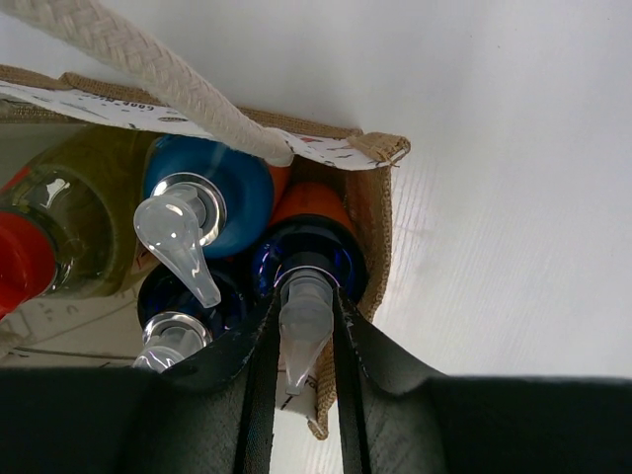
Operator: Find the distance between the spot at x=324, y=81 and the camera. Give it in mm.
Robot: 281 millimeters
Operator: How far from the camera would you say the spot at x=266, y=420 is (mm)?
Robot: 93 millimeters
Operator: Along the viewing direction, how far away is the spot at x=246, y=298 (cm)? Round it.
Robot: 18 centimeters
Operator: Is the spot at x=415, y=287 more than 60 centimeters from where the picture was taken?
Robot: no
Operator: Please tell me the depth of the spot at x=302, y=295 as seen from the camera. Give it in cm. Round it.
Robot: 14 centimeters
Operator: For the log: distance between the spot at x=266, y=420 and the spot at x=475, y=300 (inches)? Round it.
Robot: 11 inches
